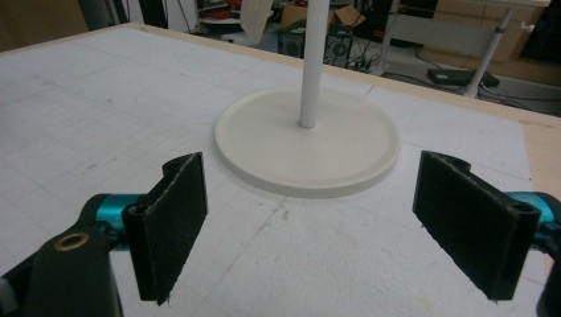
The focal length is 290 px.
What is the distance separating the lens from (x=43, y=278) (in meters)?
0.050

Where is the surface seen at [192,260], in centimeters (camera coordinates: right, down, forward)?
(-6.4, 7.5, 20.8)

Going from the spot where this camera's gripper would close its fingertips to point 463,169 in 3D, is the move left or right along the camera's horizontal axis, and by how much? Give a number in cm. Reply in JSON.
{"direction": "right", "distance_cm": 4.4}

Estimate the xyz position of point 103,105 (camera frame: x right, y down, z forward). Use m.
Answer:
(-0.236, -0.071, 0.383)

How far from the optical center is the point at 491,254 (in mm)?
69

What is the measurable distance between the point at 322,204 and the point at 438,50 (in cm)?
264.0

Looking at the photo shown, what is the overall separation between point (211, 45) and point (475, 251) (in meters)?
0.602

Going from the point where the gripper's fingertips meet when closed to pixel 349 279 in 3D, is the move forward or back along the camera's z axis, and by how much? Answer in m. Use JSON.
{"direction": "forward", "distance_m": 0.087}

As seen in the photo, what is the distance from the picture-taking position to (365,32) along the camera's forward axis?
2.843 m

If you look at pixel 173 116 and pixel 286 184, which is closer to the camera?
pixel 286 184

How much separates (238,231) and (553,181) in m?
0.314

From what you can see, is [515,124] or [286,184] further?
[515,124]

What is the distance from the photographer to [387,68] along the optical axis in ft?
7.518

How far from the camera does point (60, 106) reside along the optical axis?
0.376 m

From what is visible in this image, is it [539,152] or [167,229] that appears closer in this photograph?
[167,229]

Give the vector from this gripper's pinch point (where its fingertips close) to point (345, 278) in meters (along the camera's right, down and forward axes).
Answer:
(0.037, 0.078, 0.088)

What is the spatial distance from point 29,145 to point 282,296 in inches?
12.43

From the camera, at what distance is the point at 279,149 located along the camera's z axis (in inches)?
11.62

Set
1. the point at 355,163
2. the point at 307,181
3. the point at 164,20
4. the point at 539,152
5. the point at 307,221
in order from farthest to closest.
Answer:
1. the point at 164,20
2. the point at 539,152
3. the point at 355,163
4. the point at 307,181
5. the point at 307,221

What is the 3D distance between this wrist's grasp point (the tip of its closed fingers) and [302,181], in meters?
0.148

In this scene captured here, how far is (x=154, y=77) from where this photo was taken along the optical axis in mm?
455

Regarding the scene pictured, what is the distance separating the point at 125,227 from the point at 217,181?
20.9 cm

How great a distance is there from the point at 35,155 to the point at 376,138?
0.360 metres

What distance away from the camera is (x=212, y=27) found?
2.959m

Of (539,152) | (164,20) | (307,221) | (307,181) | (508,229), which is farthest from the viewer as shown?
(164,20)

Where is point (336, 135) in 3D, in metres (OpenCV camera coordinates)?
(0.062, -0.025, 0.317)

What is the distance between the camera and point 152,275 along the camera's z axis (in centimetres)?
6.7
